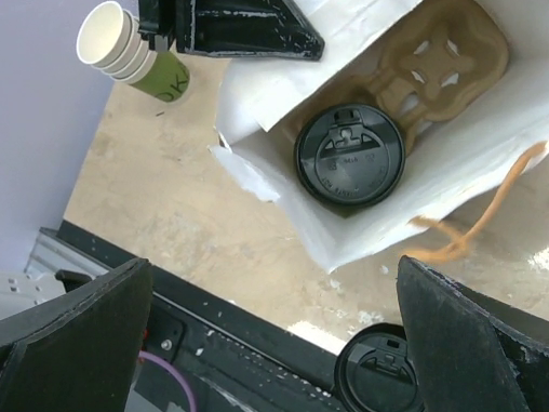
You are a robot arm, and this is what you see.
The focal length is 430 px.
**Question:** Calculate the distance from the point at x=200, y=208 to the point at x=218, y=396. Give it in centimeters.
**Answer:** 25.4 centimeters

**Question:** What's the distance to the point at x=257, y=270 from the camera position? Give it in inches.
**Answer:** 21.4 inches

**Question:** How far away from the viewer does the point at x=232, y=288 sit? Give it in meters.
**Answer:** 0.557 meters

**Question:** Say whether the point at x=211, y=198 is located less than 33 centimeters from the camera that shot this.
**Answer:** no

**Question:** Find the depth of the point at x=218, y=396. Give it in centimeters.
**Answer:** 52.1 centimeters

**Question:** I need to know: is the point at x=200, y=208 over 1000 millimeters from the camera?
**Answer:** no

